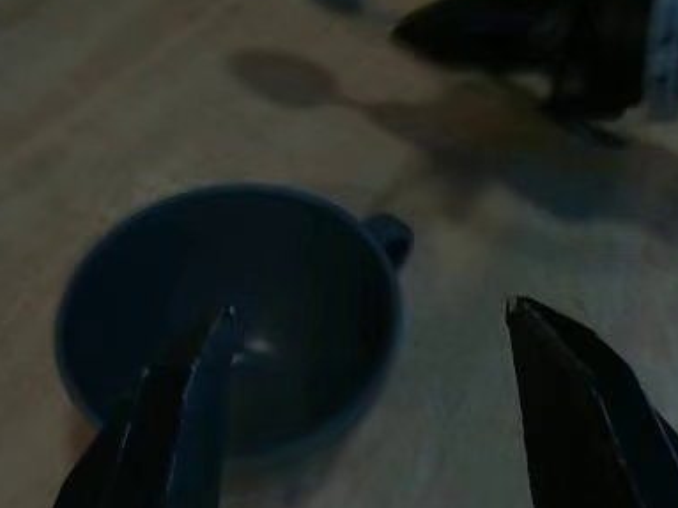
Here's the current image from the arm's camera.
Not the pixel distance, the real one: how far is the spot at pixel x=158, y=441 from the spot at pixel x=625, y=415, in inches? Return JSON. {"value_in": 1.9}
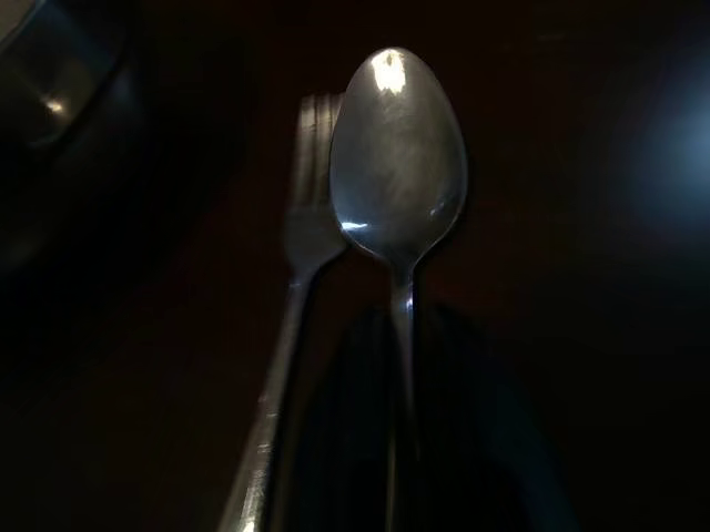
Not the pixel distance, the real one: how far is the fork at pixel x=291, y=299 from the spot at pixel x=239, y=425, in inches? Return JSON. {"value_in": 1.3}
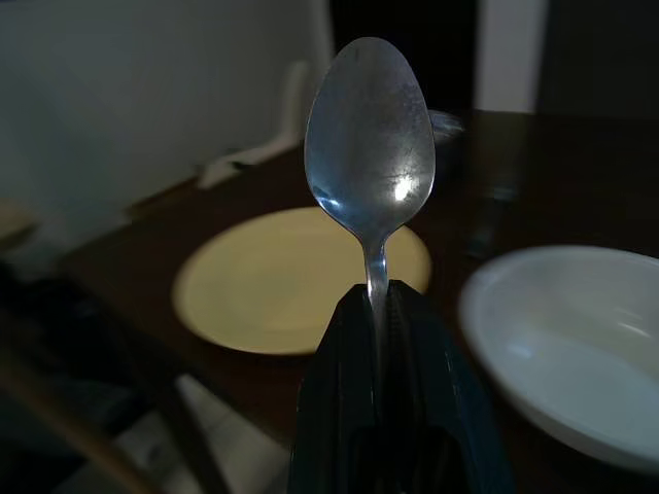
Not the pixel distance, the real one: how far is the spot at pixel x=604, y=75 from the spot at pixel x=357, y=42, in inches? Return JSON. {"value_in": 40.0}
